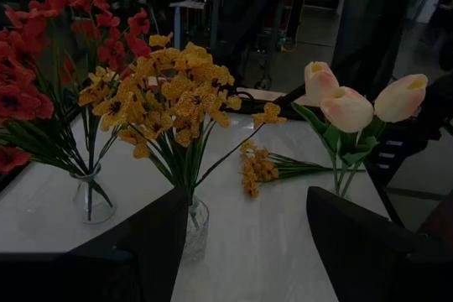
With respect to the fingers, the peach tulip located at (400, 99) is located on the right.
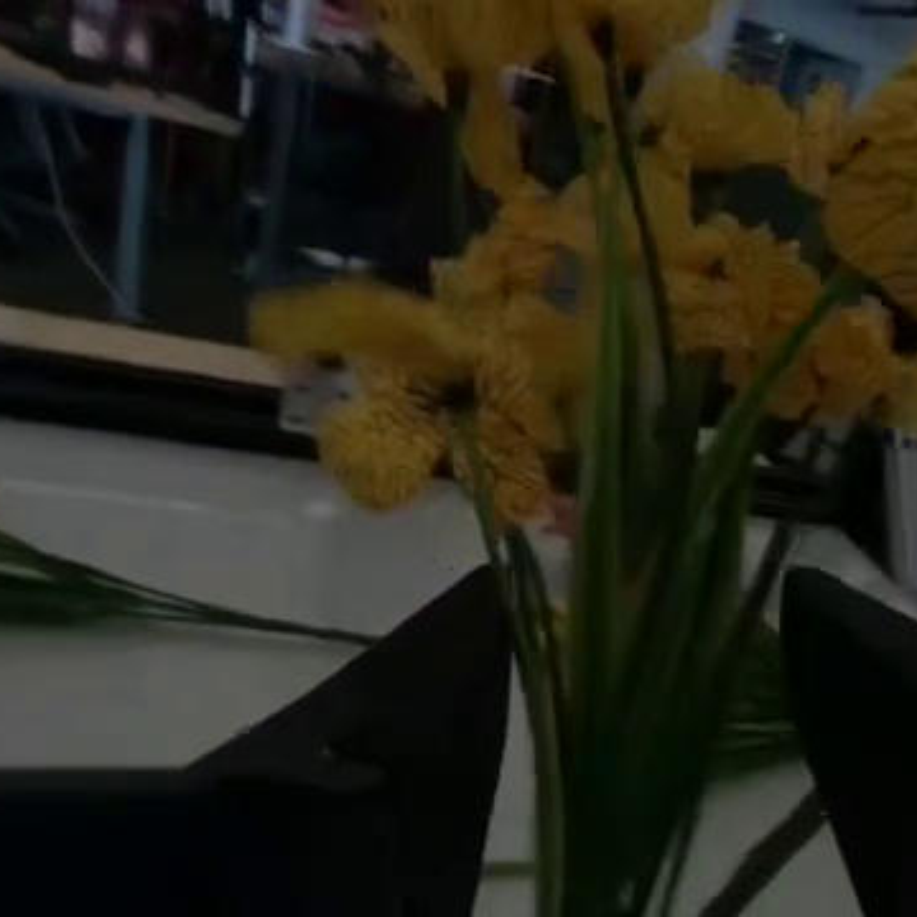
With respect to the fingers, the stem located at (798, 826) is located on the right.
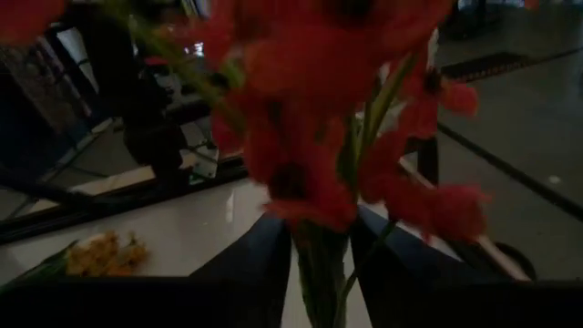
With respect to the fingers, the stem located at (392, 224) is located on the right.
